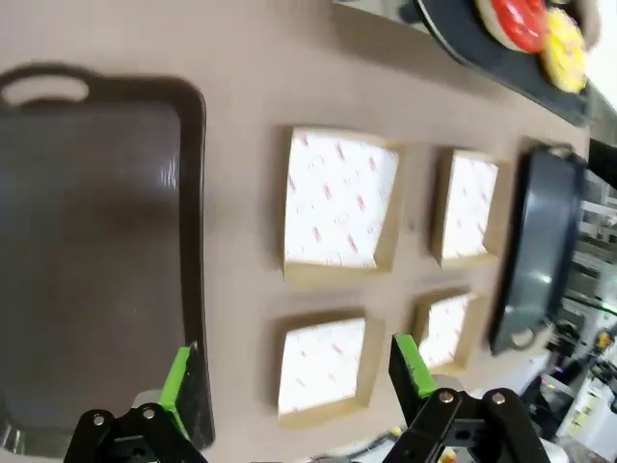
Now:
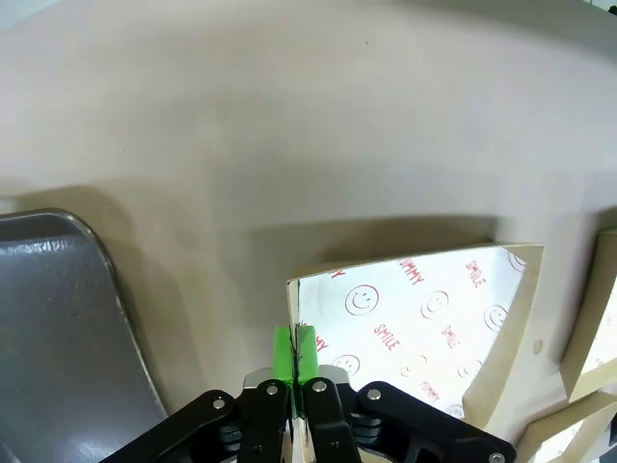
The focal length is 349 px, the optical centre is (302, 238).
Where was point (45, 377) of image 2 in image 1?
[80, 228]
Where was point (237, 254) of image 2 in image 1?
[250, 135]
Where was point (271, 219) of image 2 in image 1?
[269, 119]
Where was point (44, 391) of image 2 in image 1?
[71, 245]
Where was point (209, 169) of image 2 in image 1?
[244, 88]
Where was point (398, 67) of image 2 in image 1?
[333, 59]
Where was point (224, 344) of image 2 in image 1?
[231, 193]
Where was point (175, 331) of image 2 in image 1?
[203, 181]
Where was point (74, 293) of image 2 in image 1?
[141, 149]
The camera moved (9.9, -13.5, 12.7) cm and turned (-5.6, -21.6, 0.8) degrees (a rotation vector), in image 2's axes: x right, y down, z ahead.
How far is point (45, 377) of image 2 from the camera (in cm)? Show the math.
In image 1: (80, 228)
Lens distortion: too large to triangulate
Depth ≈ 18.8 cm
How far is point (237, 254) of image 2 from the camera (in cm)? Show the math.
In image 1: (250, 135)
Lens distortion: small
Corrected for the turn = (250, 135) rotated by (5.6, 21.6, -0.8) degrees = (382, 94)
Disparity in y = 94 − 254 = -160 px
Pixels from centre = 94 − 238 = -144 px
Depth = (focal length × move down − pixels from centre × move ahead) / disparity = (349 × (-13.5) − (-144) × 12.7) / (-160) = (-4711.5 − (-1828.8)) / (-160) = -2882.7 / (-160) = 18.0 cm
